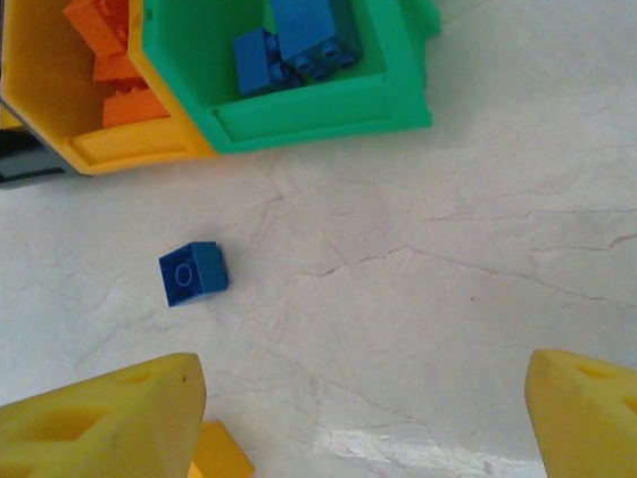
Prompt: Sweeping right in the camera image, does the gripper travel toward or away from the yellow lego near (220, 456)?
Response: away from

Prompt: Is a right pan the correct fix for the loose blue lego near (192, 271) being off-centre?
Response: no

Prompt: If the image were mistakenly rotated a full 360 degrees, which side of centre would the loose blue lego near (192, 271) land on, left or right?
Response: left

